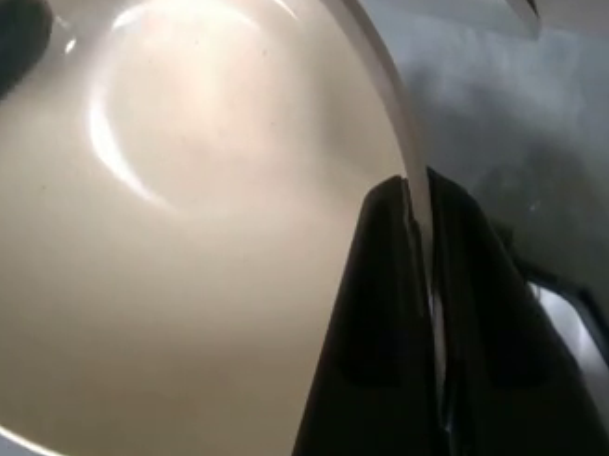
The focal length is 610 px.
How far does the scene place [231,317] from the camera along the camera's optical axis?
0.18 meters

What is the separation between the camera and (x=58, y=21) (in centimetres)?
16.8

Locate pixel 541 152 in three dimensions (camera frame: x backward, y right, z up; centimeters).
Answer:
(-68.4, 27.9, 8.9)

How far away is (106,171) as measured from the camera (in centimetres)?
18.9

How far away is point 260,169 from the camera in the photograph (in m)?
0.17

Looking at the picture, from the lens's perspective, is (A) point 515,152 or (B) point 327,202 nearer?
(B) point 327,202

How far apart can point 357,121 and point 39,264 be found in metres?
0.10

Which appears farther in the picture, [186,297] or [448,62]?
[448,62]

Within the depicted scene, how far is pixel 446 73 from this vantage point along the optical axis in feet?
2.38

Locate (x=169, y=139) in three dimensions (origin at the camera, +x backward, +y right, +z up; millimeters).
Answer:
(-180, -38, 26)

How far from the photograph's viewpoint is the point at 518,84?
2.239 feet

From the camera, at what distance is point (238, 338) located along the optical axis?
0.567 feet

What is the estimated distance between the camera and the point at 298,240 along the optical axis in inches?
6.70

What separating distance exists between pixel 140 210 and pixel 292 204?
0.163ft

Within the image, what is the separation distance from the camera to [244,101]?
16.7 cm

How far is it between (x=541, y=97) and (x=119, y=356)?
62.0cm

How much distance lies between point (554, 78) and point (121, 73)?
23.74 inches

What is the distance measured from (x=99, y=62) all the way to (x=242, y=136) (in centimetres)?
4.5

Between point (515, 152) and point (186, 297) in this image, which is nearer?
point (186, 297)

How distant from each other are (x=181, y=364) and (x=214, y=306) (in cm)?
1.8

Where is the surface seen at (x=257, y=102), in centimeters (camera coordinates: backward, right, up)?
(-16.5, -1.2, 3.4)
